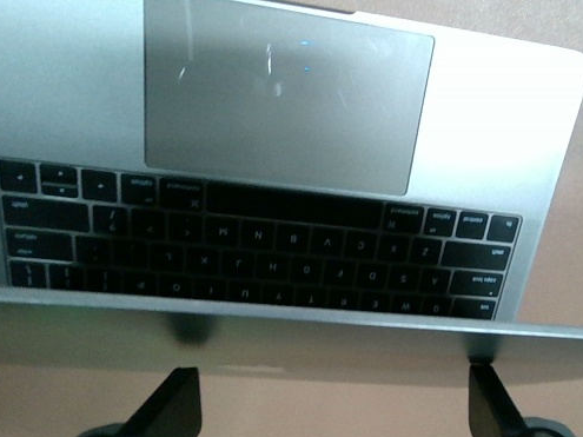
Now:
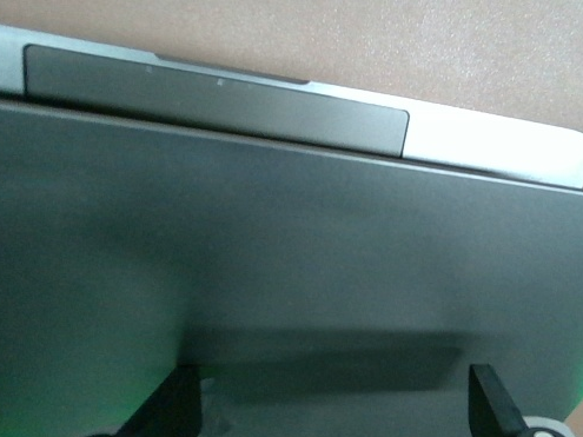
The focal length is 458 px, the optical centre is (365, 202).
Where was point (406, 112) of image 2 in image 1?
[432, 37]
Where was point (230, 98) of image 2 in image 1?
[294, 26]
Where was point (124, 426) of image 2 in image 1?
on the gripper
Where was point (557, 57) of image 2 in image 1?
out of view
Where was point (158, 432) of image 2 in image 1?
on the gripper
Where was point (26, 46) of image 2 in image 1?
out of view
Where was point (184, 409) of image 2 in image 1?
on the gripper
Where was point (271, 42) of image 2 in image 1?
out of view
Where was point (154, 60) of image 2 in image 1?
out of view
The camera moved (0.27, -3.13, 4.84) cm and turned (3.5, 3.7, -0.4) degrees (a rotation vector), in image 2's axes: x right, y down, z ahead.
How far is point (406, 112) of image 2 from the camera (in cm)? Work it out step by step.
In image 1: (432, 37)
Lens distortion: small
With the camera's turn undone = (432, 37) rotated by (-3.5, -3.7, 0.4) degrees = (402, 69)
Disparity in y = 69 - 112 = -43 px
Pixels from centre = 69 - 202 = -133 px
Depth = (focal length * move down - pixels from centre * move ahead) / disparity = (458 * (-3.13) - (-133) * 4.84) / (-43) = (-1433.54 - (-643.72)) / (-43) = -789.82 / (-43) = 18.4 cm
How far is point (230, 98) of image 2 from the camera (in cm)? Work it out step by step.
In image 1: (294, 26)
Lens distortion: small
With the camera's turn undone = (294, 26) rotated by (-3.5, -3.7, 0.4) degrees = (266, 55)
Disparity in y = 55 - 98 = -43 px
Pixels from centre = 55 - 202 = -147 px
Depth = (focal length * move down - pixels from centre * move ahead) / disparity = (458 * (-3.13) - (-147) * 4.84) / (-43) = (-1433.54 - (-711.48)) / (-43) = -722.06 / (-43) = 16.8 cm
